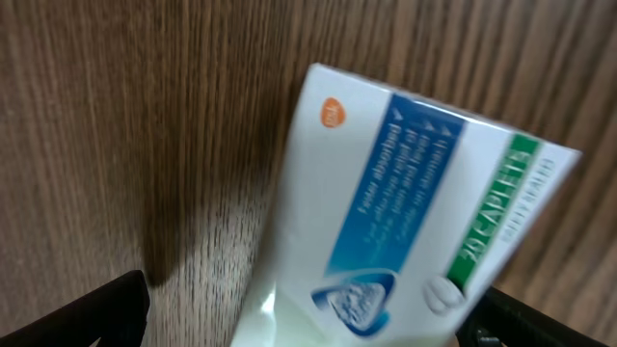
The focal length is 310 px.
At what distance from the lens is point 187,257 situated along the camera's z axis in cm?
9.8

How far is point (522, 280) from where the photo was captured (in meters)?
0.096

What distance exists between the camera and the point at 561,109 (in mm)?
79

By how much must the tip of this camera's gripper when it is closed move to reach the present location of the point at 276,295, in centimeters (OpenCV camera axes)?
(-0.7, -0.6, -2.2)

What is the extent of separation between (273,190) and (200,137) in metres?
0.025

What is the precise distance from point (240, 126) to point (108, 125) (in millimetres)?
37

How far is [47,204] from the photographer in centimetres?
9.4

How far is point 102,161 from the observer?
89 mm

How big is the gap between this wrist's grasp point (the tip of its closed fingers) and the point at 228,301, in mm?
28

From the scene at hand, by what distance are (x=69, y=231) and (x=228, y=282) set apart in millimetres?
52

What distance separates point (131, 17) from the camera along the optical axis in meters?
0.076

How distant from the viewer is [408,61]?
0.077m

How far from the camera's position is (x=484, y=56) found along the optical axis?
0.248 ft

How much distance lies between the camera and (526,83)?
3.04 inches

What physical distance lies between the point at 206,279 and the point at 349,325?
53 mm

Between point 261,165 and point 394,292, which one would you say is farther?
point 261,165

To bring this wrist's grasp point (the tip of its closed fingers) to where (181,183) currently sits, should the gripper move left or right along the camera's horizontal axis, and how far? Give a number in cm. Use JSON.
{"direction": "left", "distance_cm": 3.5}

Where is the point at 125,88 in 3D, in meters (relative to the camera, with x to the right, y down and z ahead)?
(-0.047, -0.022, 0.081)

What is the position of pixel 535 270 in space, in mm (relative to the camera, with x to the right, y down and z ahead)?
(70, 30, 95)

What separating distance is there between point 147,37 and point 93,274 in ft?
0.255

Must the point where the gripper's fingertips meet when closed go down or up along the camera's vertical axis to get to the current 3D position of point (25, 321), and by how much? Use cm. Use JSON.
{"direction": "down", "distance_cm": 1.8}

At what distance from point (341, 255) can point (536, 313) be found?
0.148 feet

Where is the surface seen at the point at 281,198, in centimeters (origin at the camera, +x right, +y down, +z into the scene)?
(-0.5, 0.6, 6.8)

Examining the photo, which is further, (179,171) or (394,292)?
(179,171)
